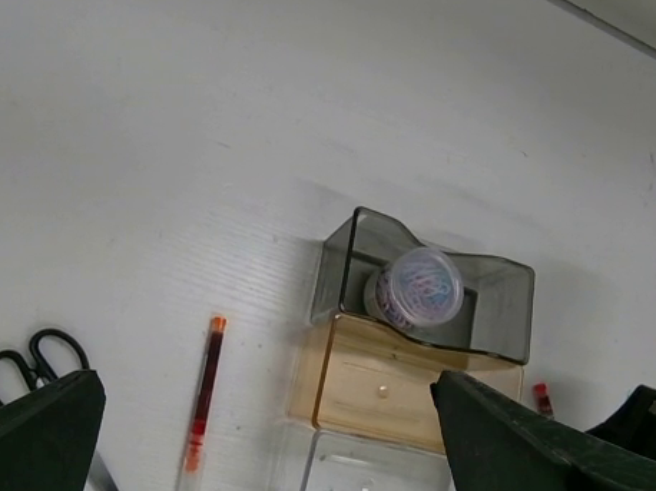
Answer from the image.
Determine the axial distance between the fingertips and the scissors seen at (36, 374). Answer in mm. 124 millimeters
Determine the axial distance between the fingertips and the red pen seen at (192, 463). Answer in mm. 90 millimeters
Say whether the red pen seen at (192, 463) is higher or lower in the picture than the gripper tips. lower
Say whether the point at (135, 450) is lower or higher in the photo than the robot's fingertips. lower
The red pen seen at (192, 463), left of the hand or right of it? left
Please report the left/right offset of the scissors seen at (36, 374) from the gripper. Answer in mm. left: 162 millimeters
